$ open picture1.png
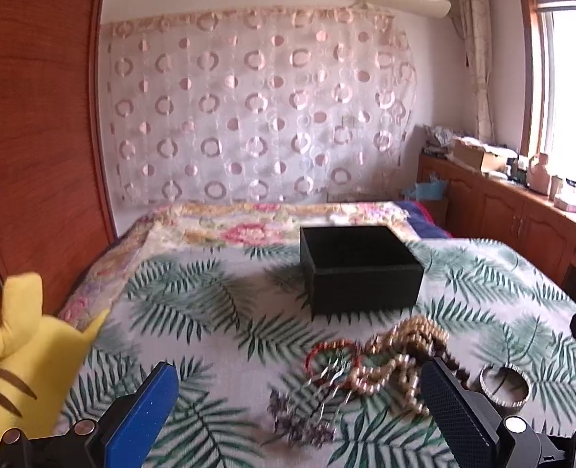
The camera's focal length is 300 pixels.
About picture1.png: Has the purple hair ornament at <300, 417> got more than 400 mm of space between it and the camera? No
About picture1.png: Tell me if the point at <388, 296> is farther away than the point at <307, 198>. No
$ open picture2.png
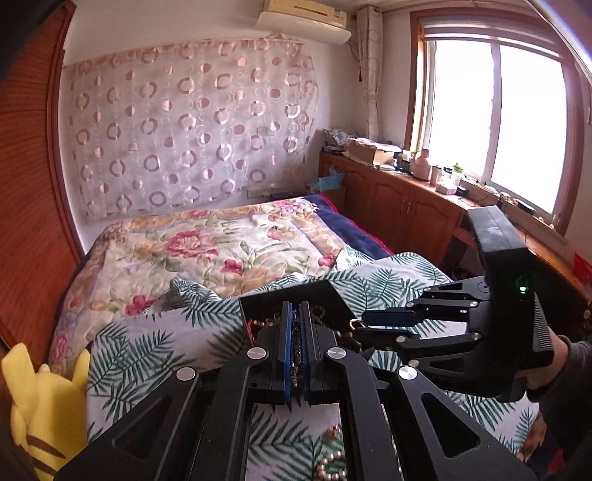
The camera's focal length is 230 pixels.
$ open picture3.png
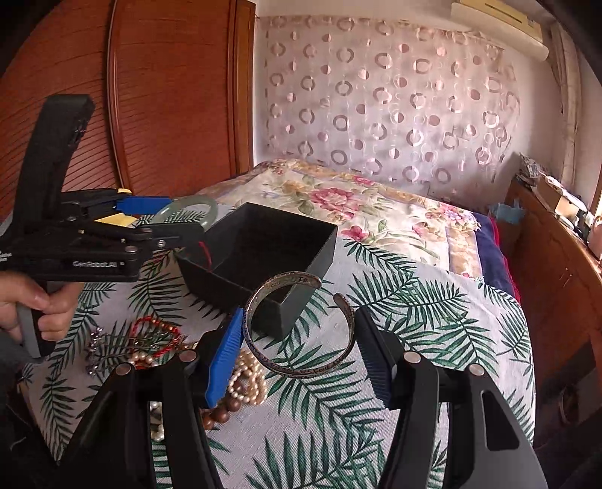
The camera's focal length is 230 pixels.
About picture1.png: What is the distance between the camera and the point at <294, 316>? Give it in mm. 327 mm
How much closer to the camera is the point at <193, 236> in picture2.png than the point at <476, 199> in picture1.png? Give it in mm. 541 mm
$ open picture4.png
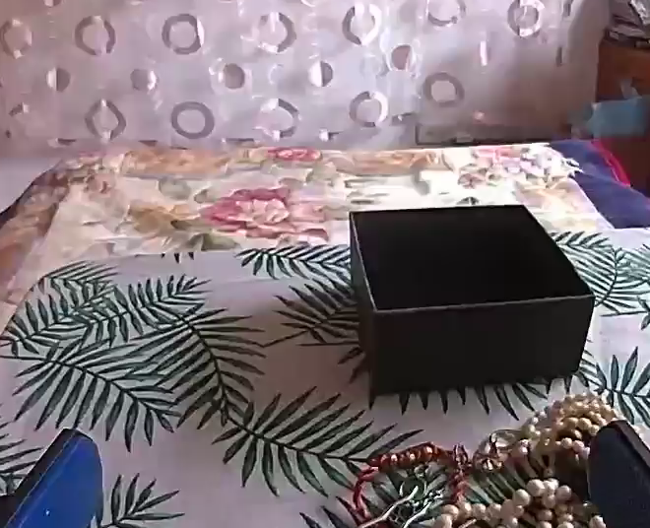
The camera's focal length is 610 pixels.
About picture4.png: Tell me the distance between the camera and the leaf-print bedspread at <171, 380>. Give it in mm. 357 mm
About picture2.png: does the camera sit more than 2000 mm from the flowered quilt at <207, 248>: No
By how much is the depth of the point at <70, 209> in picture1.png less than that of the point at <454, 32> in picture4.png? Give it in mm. 1185 mm
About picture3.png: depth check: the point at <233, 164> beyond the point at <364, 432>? Yes
